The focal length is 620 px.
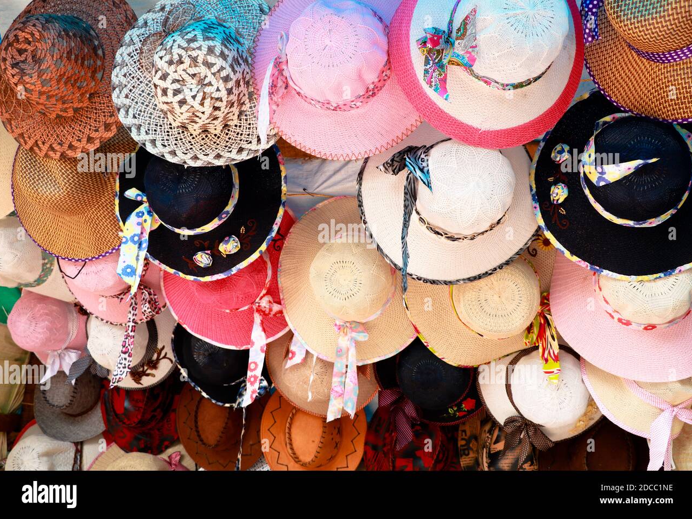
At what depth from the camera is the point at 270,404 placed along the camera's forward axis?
3.27m

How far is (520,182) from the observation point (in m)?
2.18

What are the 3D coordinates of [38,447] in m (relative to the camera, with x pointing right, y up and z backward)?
(-1.82, -1.11, -3.66)

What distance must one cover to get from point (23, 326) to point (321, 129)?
6.78 feet

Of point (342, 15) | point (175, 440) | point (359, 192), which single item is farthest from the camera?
point (175, 440)

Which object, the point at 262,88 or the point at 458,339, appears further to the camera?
the point at 458,339

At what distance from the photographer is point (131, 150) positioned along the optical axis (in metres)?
2.64

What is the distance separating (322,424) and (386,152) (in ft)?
4.94

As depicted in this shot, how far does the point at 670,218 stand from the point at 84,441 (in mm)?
3487

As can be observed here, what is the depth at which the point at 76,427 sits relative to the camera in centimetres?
378

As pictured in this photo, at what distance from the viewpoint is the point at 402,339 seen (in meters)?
2.71

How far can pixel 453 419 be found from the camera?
9.86 feet

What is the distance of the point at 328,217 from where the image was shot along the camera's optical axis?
2729 millimetres

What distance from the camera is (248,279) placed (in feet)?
8.81

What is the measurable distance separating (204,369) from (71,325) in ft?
2.83

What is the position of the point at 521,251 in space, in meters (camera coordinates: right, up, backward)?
(0.62, 0.03, -2.18)

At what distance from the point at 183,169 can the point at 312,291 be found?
0.78 m

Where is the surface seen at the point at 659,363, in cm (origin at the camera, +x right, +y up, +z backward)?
(116, -38, -228)

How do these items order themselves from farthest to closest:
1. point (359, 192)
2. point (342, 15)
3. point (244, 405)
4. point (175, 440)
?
point (175, 440) > point (244, 405) > point (359, 192) > point (342, 15)

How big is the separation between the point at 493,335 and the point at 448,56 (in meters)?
1.13

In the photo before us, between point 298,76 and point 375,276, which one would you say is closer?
point 298,76

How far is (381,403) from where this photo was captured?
10.4ft

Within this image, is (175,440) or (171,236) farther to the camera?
(175,440)
